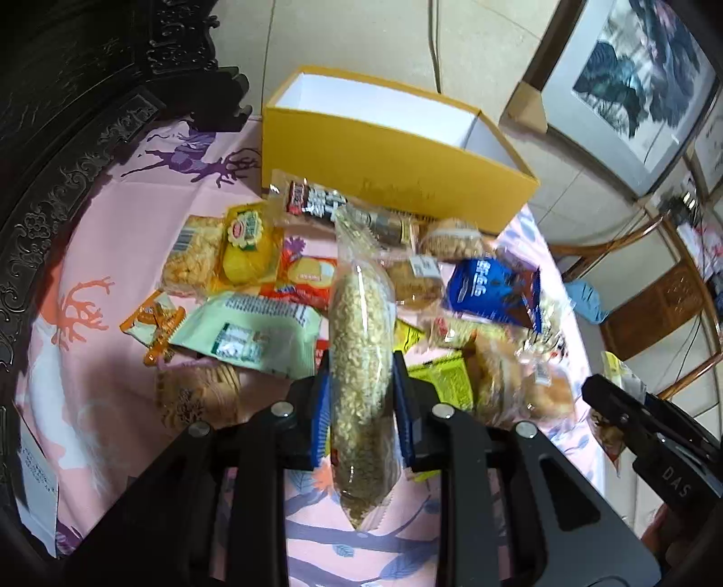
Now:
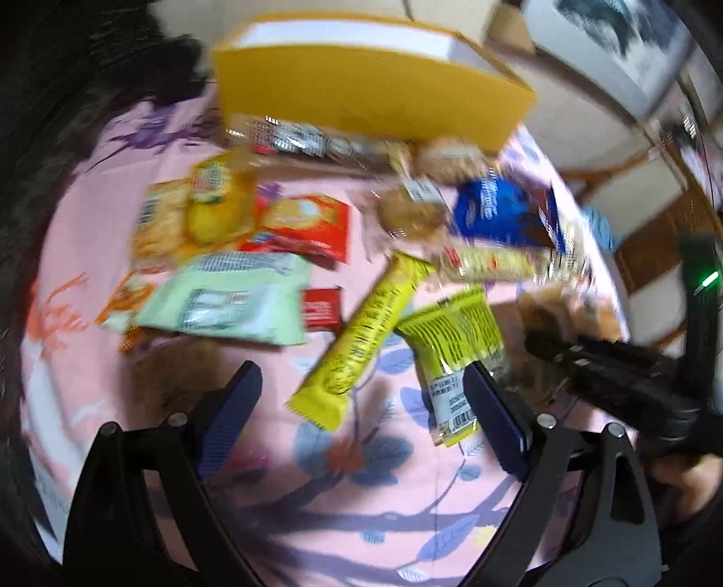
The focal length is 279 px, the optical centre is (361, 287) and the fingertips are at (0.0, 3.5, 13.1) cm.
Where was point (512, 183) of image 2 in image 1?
[504, 264]
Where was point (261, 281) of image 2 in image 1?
[282, 327]
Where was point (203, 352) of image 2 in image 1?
[224, 376]
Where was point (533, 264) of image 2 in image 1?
[511, 339]
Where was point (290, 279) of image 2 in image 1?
[307, 329]
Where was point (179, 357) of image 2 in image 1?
[201, 376]
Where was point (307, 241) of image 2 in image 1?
[322, 299]
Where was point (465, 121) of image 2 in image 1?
[471, 203]
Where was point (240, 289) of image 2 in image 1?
[264, 330]
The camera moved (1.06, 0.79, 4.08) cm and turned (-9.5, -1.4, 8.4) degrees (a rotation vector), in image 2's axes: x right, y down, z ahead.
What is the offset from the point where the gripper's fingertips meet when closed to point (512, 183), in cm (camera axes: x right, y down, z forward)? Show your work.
In image 1: (504, 264)
Lens distortion: too large to triangulate
Depth ≈ 25.0 cm
Right of the camera ≈ 16.1 cm
Down from the camera ≈ -11.1 cm
From the fingertips = (right, down, depth) − fingertips = (16.1, -11.1, 25.0) − (0.0, 3.5, 13.1) = (16.1, -14.6, 11.9) cm
Between the fingers? no
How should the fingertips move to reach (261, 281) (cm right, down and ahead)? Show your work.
In image 1: (282, 327)
Lens distortion: too large to triangulate
Depth ≈ 16.5 cm
Right of the camera ≈ -6.2 cm
Down from the camera ≈ -0.4 cm
From the fingertips = (right, down, depth) − fingertips = (-6.2, -0.4, 16.5) − (0.0, 3.5, 13.1) = (-6.2, -3.9, 3.4) cm
Between the fingers? no
